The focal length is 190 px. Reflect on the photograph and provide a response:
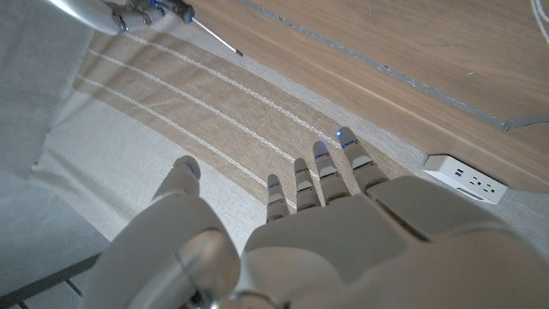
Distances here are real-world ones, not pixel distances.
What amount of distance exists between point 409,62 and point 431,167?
0.347 m

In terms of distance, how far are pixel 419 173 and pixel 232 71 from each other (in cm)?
63.3

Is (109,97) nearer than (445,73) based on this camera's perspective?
No

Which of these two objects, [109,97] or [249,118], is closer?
[249,118]

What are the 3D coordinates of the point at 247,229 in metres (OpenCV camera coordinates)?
(-0.075, 0.209, 0.623)

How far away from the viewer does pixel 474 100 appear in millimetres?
268

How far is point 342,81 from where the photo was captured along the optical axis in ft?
1.404

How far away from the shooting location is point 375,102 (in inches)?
17.11

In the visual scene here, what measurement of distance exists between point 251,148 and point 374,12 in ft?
1.500

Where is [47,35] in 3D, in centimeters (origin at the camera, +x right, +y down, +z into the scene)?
(-84.1, -43.1, 72.2)

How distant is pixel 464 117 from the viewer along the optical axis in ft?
1.018

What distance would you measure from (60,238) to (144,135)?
0.999 meters

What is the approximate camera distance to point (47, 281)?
1160 millimetres

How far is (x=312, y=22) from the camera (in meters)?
0.311

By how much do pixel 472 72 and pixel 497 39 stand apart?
0.053 metres

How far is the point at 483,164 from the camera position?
16.38 inches

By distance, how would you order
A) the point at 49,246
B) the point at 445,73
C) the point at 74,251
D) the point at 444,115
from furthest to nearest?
the point at 74,251, the point at 49,246, the point at 444,115, the point at 445,73

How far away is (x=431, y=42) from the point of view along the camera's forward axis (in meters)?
0.224

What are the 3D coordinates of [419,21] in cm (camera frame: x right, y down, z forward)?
(16.4, -14.0, 20.9)

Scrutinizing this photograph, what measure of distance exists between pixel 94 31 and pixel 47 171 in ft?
1.939

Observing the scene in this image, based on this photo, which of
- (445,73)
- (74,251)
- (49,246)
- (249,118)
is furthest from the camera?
(74,251)

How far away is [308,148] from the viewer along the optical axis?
58.9 cm

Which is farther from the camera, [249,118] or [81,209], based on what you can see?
[81,209]
